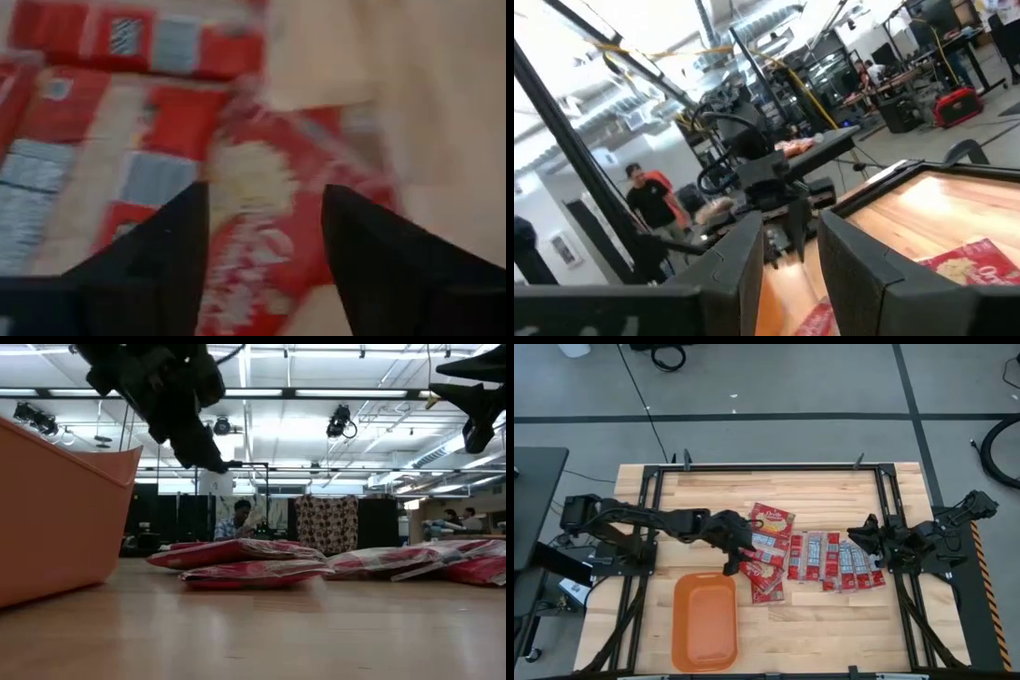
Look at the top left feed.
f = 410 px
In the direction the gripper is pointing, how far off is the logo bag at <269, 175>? Roughly 4.8 in.
